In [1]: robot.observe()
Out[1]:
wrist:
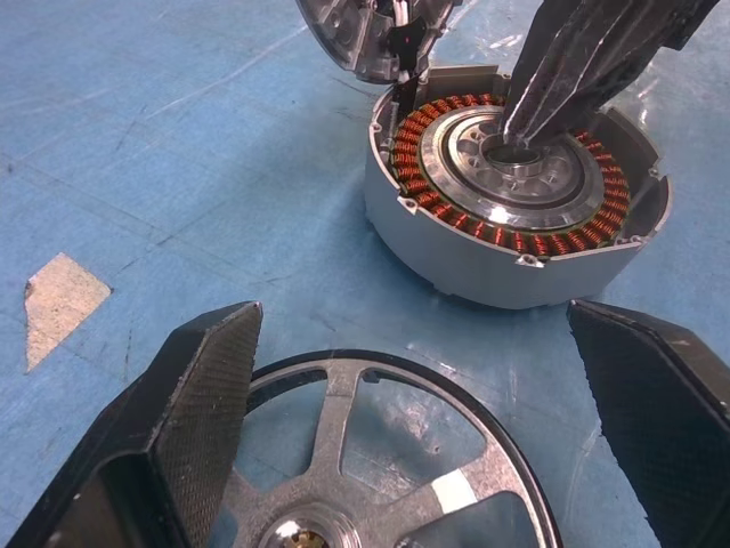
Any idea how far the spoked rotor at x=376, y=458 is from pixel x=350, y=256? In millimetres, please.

I get 65 mm.

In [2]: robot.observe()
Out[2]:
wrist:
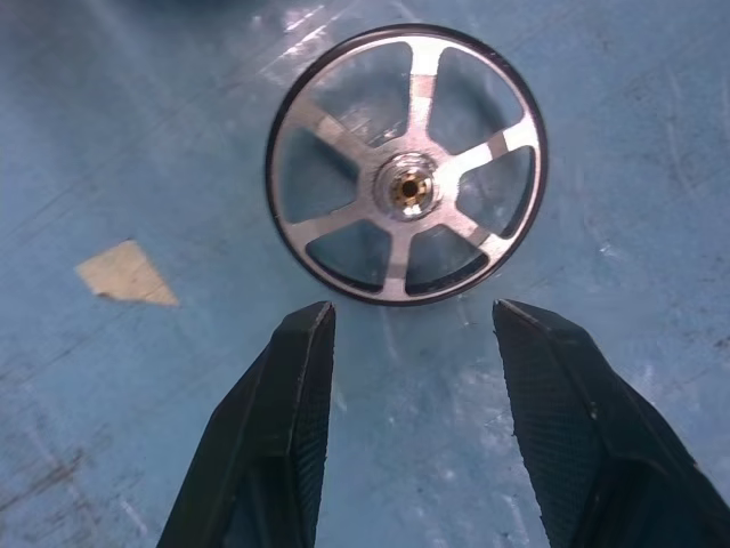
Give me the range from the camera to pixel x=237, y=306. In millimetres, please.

It's roughly 165 mm from the lens.

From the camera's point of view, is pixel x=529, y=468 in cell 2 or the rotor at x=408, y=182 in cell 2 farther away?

Looks like the rotor at x=408, y=182 in cell 2.

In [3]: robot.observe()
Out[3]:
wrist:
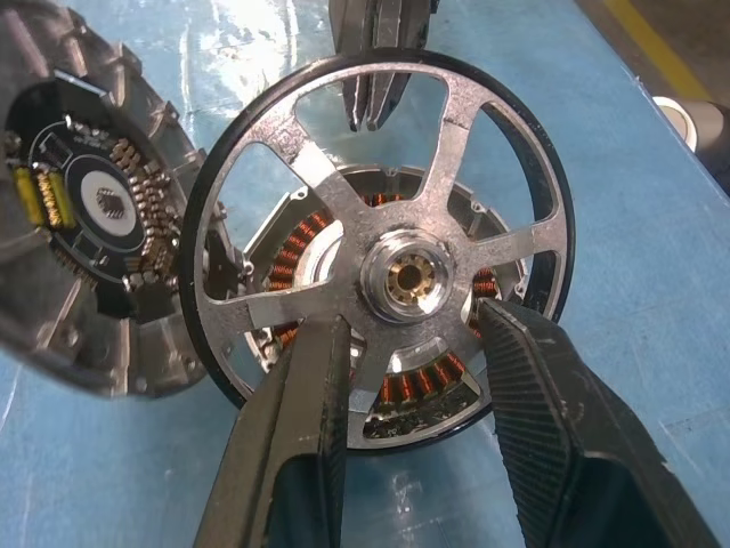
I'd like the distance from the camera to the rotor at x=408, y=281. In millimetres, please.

It's 96 mm away.

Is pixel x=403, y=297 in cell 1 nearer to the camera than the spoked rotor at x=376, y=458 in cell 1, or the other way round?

The spoked rotor at x=376, y=458 in cell 1 sits closer.

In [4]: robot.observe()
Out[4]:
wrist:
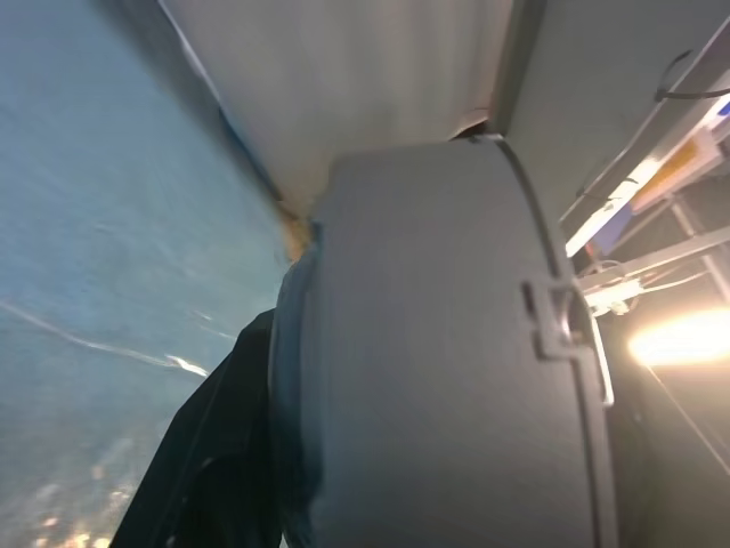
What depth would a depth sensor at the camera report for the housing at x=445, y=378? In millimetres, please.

Somewhere near 60 mm.

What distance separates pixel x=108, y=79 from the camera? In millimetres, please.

Somewhere near 310 mm.

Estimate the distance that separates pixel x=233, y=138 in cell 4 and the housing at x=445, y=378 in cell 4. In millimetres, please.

About 695 mm, straight-line.

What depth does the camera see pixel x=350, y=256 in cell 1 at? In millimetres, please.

Its depth is about 149 mm.

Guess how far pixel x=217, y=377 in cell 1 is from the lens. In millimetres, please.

I'd estimate 76 mm.

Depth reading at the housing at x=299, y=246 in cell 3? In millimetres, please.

Its depth is about 146 mm.

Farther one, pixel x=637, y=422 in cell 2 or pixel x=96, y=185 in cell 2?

I think pixel x=96, y=185 in cell 2.

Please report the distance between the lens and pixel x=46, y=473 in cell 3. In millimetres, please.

It's roughly 145 mm from the lens.

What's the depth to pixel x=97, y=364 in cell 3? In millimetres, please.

Its depth is about 79 mm.

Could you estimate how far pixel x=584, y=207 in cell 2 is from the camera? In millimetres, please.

Depth: 156 mm.

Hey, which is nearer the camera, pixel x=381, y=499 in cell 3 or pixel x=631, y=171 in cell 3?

The nearer one is pixel x=381, y=499 in cell 3.

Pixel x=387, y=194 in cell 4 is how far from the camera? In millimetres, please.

Pixel x=387, y=194 in cell 4 sits about 70 mm away.

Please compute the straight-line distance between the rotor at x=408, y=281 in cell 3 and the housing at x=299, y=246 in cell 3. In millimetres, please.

I'd say 60 mm.

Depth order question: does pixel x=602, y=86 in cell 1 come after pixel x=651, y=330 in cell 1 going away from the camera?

Yes.

